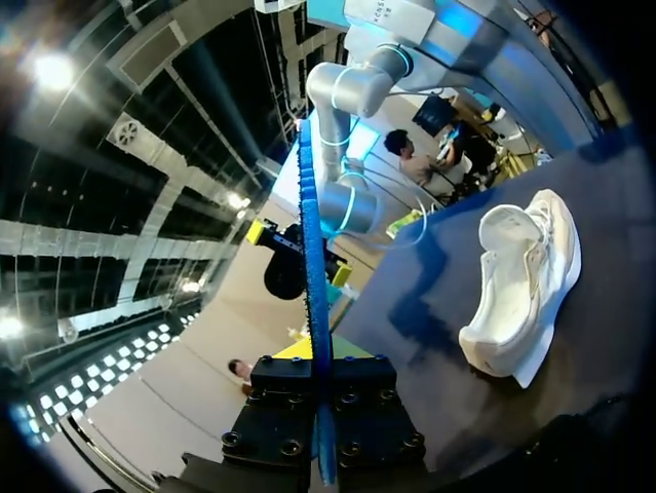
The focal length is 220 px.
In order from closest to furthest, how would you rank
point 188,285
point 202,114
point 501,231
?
point 501,231
point 202,114
point 188,285

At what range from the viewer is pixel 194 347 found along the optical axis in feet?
6.396

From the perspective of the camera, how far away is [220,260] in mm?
6713

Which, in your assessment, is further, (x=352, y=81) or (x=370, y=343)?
(x=370, y=343)

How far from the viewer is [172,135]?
2.994m

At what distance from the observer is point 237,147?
15.984ft

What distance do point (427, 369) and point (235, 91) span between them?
537.2 cm

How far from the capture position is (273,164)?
608.6 cm

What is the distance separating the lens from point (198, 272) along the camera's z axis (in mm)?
6252

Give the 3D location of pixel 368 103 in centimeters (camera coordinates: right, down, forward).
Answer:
(9.1, -32.6, 41.0)

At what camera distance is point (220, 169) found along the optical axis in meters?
4.839

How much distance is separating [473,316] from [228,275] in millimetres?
2733

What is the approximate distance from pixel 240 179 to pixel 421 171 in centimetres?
536.6

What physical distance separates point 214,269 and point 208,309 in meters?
4.850

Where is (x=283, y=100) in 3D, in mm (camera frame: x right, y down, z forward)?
(-1232, -4151, 5050)

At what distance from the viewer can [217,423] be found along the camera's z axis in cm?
131.1

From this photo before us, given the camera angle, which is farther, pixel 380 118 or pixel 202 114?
pixel 202 114

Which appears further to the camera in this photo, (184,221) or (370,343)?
(184,221)

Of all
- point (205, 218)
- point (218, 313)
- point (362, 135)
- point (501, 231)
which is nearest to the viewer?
point (501, 231)

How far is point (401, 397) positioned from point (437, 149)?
274.9 centimetres

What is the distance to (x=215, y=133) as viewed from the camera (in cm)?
393.7

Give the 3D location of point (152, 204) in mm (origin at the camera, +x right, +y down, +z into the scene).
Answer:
(-3659, -897, 3383)

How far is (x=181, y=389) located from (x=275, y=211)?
2.205m
